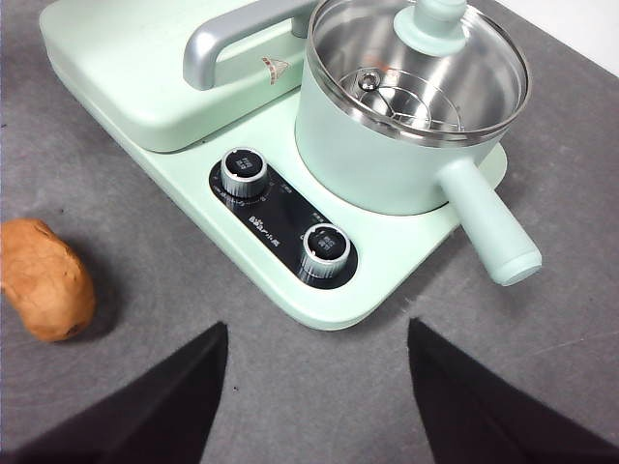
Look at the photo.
Left/right direction to push the lid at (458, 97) to the knob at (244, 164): left.
The potato is the target; the vertical direction the lid needs to travel in the image is down.
Toward the knob, the potato must move in the image in this vertical direction: up.
